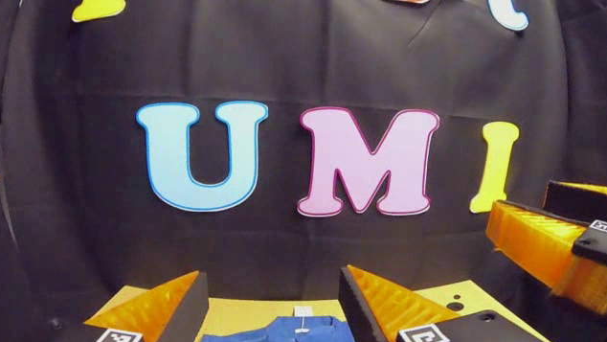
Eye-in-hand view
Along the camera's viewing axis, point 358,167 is 781 mm out.
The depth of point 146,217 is 766 mm.
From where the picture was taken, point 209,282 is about 836 mm away.
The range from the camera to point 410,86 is 749 mm.
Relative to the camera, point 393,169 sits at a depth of 792 mm.
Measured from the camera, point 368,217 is 830 mm away.
